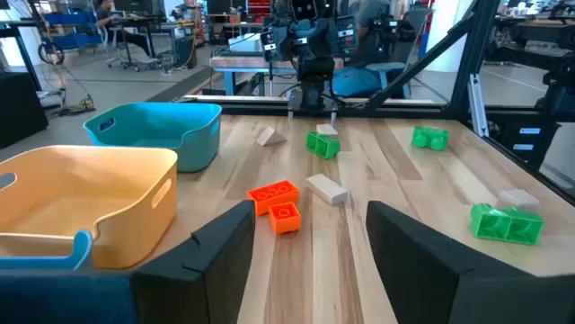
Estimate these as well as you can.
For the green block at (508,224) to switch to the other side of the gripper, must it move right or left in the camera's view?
left
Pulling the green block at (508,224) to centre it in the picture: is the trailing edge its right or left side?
right
